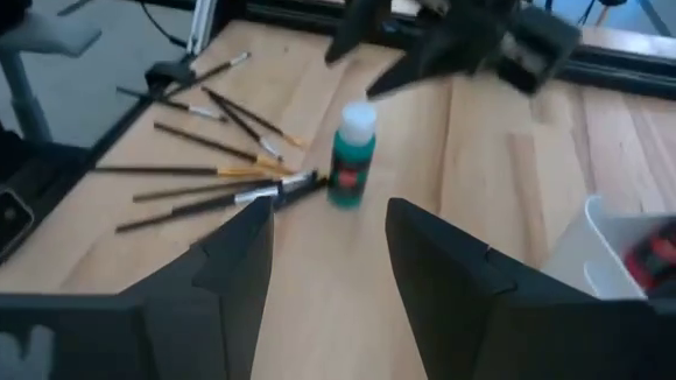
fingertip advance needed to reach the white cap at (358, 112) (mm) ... 189
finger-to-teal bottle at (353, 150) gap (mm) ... 194
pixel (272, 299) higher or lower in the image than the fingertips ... lower
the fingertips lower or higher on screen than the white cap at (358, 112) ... lower
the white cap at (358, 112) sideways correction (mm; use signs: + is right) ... 33
